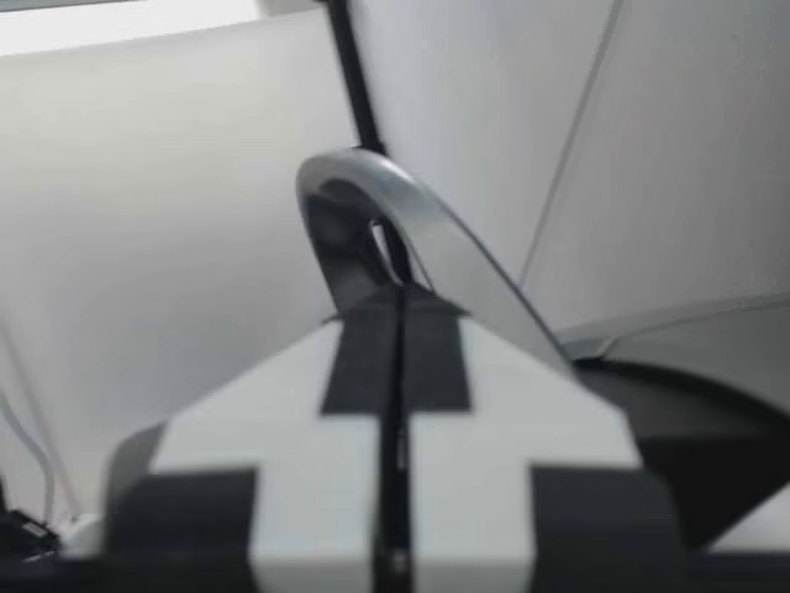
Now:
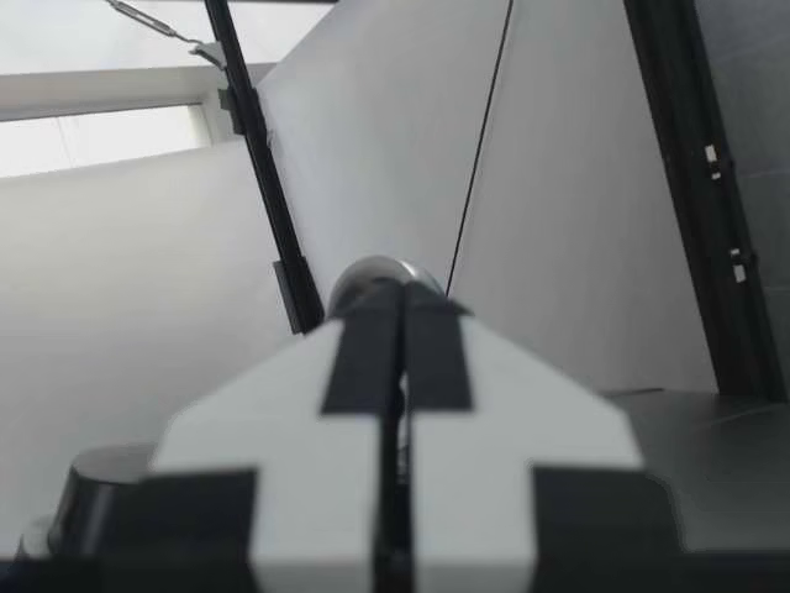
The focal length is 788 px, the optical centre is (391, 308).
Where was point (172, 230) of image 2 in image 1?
[242, 109]
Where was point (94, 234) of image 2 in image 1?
[160, 111]
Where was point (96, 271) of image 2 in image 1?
[163, 152]
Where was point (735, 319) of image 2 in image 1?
out of view
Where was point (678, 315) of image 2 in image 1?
out of view
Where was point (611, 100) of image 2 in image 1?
out of view
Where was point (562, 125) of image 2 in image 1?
out of view
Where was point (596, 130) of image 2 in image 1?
out of view
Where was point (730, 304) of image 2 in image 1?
out of view
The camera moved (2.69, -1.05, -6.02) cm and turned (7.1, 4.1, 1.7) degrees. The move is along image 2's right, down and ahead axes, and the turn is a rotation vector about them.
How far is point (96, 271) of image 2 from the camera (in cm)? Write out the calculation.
Same point in image 1: (163, 152)
Lens distortion: small
Corrected for the turn = (163, 152) rotated by (-7.1, -4.1, -1.7) degrees = (102, 257)
Disparity in y = 257 - 271 = -14 px
Pixels from centre = 257 - 308 = -51 px
Depth = (focal length * move down - pixels from centre * move ahead) / disparity = (788 * (-1.05) - (-51) * (-6.02)) / (-14) = (-827.4 - 307.02) / (-14) = -1134.42 / (-14) = 81.0 cm
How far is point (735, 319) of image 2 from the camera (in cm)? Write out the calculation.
Same point in image 1: out of view, so can't triangulate
Estimated depth ≈ 32.7 cm
